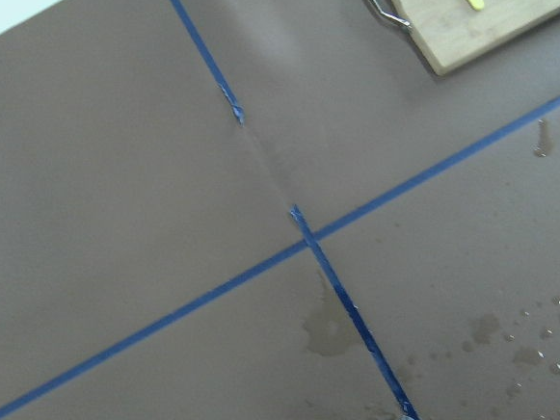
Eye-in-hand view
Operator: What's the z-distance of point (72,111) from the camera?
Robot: 480 millimetres
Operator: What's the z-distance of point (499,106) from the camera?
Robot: 462 millimetres
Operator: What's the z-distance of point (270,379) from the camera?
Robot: 426 millimetres
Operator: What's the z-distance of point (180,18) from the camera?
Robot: 494 millimetres
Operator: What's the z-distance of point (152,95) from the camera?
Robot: 480 millimetres
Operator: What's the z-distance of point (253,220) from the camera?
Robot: 453 millimetres
